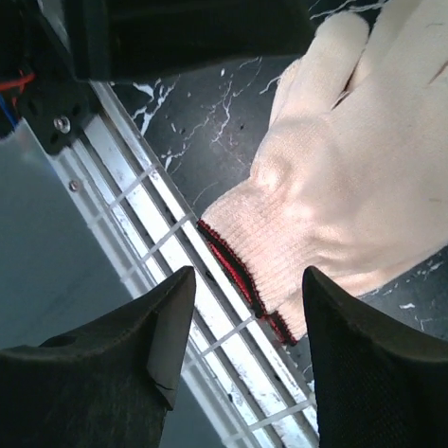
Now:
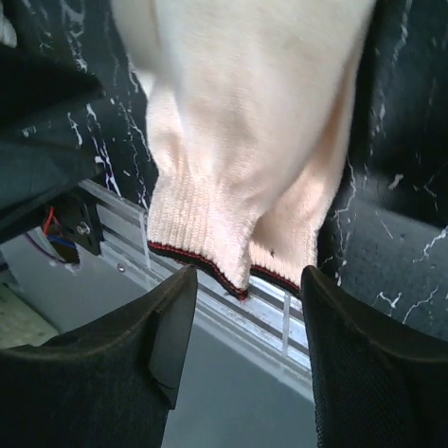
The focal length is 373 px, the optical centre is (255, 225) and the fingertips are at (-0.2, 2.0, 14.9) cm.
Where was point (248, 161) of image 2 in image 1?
[335, 230]
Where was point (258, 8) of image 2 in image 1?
[433, 164]
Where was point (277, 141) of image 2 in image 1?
[367, 235]
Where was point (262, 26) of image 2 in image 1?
[428, 176]
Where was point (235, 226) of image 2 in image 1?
[299, 269]
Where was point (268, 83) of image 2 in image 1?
[398, 206]
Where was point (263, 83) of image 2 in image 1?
[395, 203]
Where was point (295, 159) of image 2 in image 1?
[369, 252]
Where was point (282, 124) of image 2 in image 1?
[382, 231]
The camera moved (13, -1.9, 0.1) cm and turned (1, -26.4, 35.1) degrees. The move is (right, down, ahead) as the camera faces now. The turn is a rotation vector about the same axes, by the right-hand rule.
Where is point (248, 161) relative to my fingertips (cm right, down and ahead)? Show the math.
Same point in image 1: (335, 230)
Lens distortion: small
Corrected for the turn = (335, 230) rotated by (-1, 26.4, -35.1) degrees = (524, 120)
Shift in x = 524 - 248 = 276 px
Pixels from centre = 524 - 255 = 269 px
Depth = (focal length * move right - pixels from centre * move ahead) / shift = (373 * 13 - 269 * 0.1) / 276 = (4849 - 26.9) / 276 = 4822.1 / 276 = 17.5 cm
Right of the camera = (x - centre x) * depth / focal length = (248 - 255) * 17.5 / 373 = -0.3 cm
Down from the camera = (y - centre y) * depth / focal length = (161 - 225) * 17.5 / 373 = -3.0 cm
From the fingertips = (right, down, depth) - fingertips = (-0.3, -3.0, 17.5) - (-0.2, 2.0, 14.9) = (-0.1, -5.0, 2.6) cm
Is that point where the fingertips would close? no
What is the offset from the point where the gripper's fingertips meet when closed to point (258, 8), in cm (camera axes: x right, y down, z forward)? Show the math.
Same point in image 1: (433, 164)
Lens distortion: small
Corrected for the turn = (433, 164) rotated by (-1, 26.4, -35.1) degrees = (602, -41)
Shift in x = 602 - 258 = 344 px
Pixels from centre = 602 - 255 = 347 px
Depth = (focal length * move right - pixels from centre * move ahead) / shift = (373 * 13 - 347 * 0.1) / 344 = (4849 - 34.7) / 344 = 4814.3 / 344 = 14.0 cm
Right of the camera = (x - centre x) * depth / focal length = (258 - 255) * 14.0 / 373 = 0.1 cm
Down from the camera = (y - centre y) * depth / focal length = (8 - 225) * 14.0 / 373 = -8.1 cm
From the fingertips = (right, down, depth) - fingertips = (0.1, -8.1, 14.0) - (-0.2, 2.0, 14.9) = (0.3, -10.1, -0.9) cm
Is that point where the fingertips would close? no
